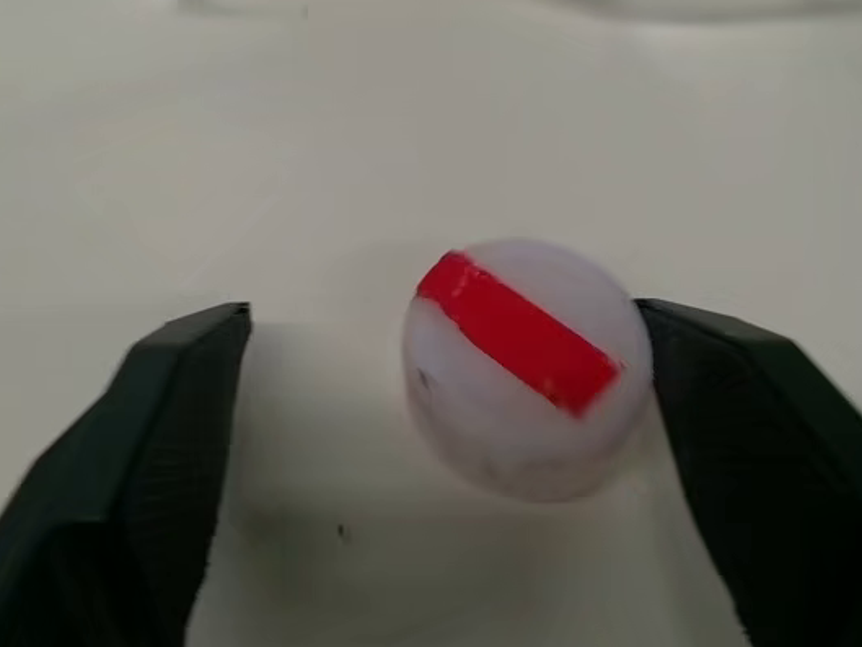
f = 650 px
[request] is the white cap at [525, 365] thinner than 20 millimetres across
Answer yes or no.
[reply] no
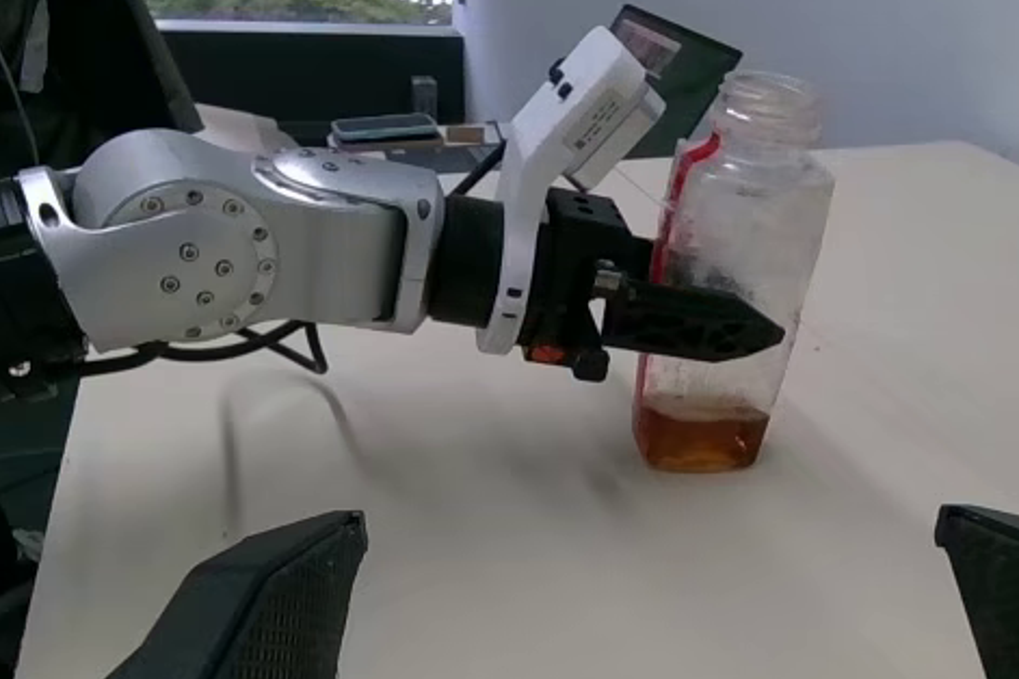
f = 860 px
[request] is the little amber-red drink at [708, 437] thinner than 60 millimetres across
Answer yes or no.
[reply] yes
